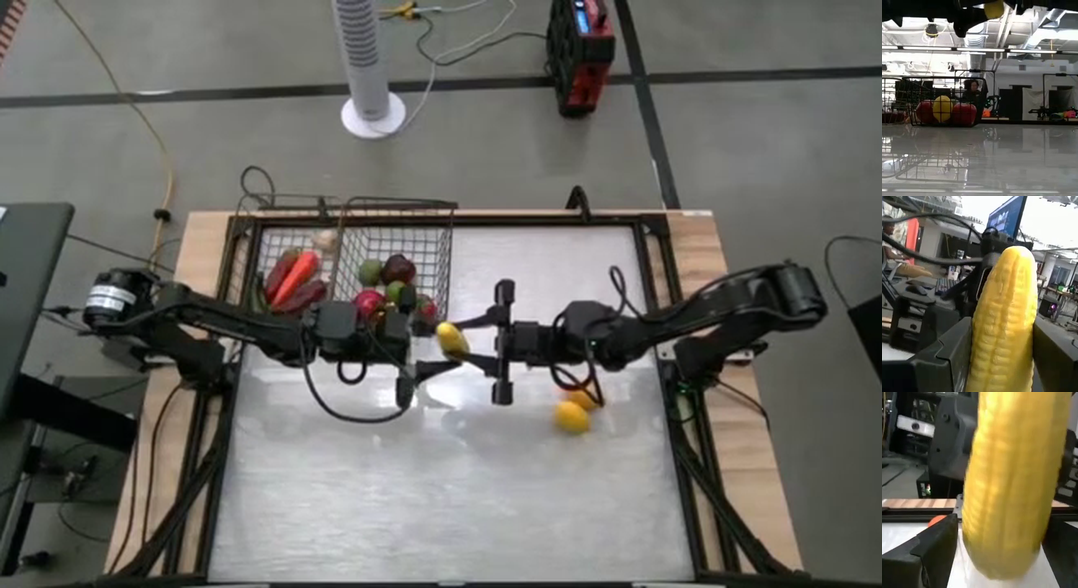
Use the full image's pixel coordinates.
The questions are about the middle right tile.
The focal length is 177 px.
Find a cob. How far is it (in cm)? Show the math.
Pixel: (1003, 321)
Edge pixels: (973, 317), (1033, 322)
Span in pixels = √((1033 − 973)² + (322 − 317)²) = 60 px
Real span ≈ 3.3 cm
Depth = focal length × real span / span in pixels = 177 × 3.3 / 60 = 9.7 cm
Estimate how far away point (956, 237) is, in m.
5.083
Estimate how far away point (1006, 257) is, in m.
0.097
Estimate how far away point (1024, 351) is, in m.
0.090
